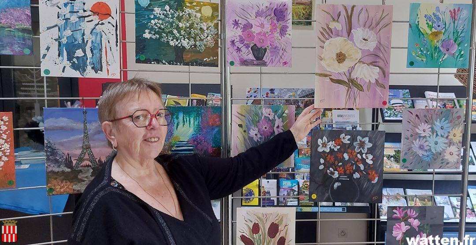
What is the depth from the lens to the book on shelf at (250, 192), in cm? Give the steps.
Opposite edges: (256, 179), (255, 206)
Actual size parallel to the image plane ≈ 16.0 cm
Apparent size = √((256 - 255)² + (206 - 179)²) = 27 px
Focal length ≈ 320 px
Depth = focal length · actual size / apparent size = 320 · 16.0 / 27 = 189.6 cm
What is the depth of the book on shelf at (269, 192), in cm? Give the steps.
Opposite edges: (268, 179), (268, 206)
Actual size parallel to the image plane ≈ 17.8 cm
Apparent size = 206 - 179 = 27 px
Depth = focal length · actual size / apparent size = 320 · 17.8 / 27 = 211.0 cm
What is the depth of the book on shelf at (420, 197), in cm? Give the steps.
Opposite edges: (406, 197), (432, 197)
Actual size parallel to the image plane ≈ 20.4 cm
Apparent size = 432 - 406 = 26 px
Depth = focal length · actual size / apparent size = 320 · 20.4 / 26 = 251.1 cm
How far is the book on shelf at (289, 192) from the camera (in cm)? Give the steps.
Opposite edges: (288, 179), (288, 206)
Actual size parallel to the image plane ≈ 17.3 cm
Apparent size = 206 - 179 = 27 px
Depth = focal length · actual size / apparent size = 320 · 17.3 / 27 = 205.0 cm
